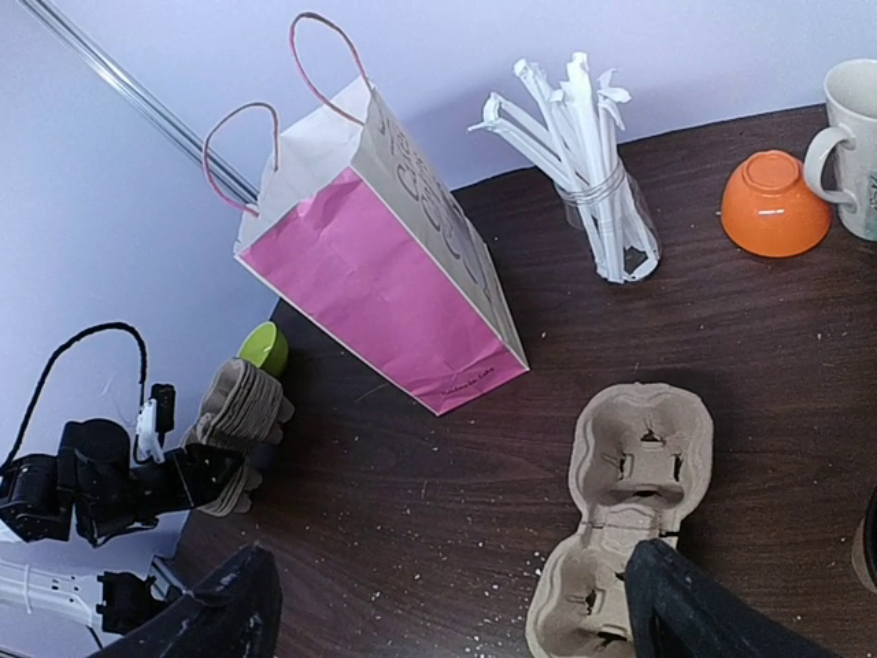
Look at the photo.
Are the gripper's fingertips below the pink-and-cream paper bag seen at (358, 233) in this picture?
Yes.
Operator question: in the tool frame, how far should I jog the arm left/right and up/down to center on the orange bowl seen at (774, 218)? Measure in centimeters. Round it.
The gripper should go 29cm right and 4cm up.
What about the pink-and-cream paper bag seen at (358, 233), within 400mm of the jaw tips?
yes
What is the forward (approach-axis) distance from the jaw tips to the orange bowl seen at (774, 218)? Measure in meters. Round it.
Something like 0.28m.
